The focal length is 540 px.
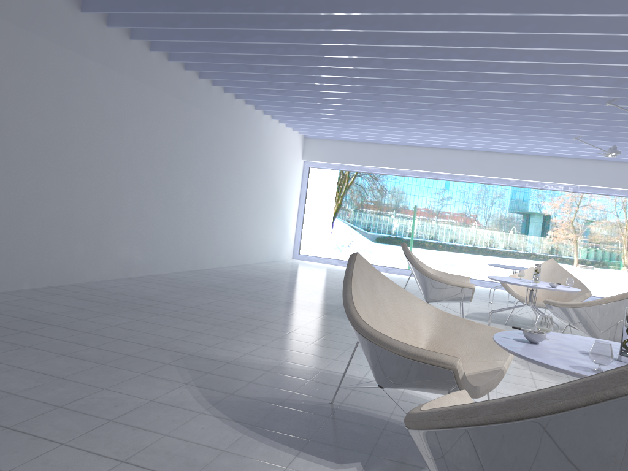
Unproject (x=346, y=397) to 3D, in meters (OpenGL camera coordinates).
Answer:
(0.17, -0.83, -2.80)

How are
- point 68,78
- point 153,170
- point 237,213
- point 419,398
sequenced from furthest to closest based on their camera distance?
point 237,213, point 153,170, point 68,78, point 419,398

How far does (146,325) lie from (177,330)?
0.79 ft

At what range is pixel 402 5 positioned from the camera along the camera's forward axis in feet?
13.0

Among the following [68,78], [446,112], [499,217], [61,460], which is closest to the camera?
[61,460]

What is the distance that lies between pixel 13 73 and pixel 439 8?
3.27m

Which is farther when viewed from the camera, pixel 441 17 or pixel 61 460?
pixel 441 17

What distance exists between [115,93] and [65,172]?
101 centimetres

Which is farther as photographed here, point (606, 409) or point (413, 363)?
point (413, 363)

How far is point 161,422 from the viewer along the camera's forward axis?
2.21 metres

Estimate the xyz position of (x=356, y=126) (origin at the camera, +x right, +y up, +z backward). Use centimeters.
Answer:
(70, 182, -908)

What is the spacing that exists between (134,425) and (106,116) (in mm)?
3909

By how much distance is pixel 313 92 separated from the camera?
7.10m

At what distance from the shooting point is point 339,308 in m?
5.61

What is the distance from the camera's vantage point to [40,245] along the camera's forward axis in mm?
4706

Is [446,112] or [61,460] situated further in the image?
[446,112]

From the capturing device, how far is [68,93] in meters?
4.80

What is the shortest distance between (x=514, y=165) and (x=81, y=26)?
24.5 ft

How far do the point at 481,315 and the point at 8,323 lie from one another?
4852 mm

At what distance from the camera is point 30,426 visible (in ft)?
6.65

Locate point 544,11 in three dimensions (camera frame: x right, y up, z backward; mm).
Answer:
(1563, 1513, -3682)

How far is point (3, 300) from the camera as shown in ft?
13.4

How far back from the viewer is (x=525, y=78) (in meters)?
5.35
